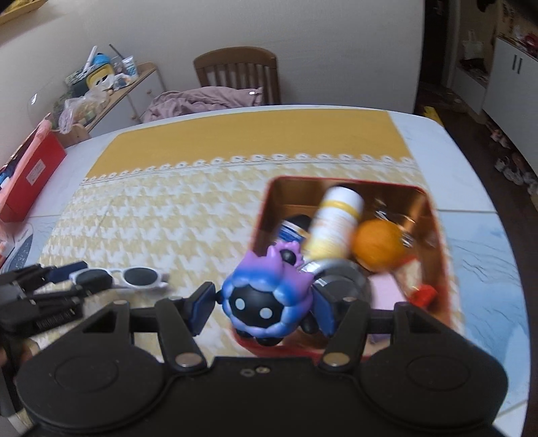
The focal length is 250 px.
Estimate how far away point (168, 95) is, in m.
0.915
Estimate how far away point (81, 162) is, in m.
0.541
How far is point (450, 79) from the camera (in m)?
1.808
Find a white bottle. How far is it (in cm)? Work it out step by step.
Pixel: (337, 217)
Opposite edges: (313, 219), (353, 232)
Size in the image = √((353 - 313)² + (232 - 219)²) = 42 px
True size ≈ 4.4 cm
Distance = focal length · true size / size in the image = 250 · 4.4 / 42 = 26.2 cm
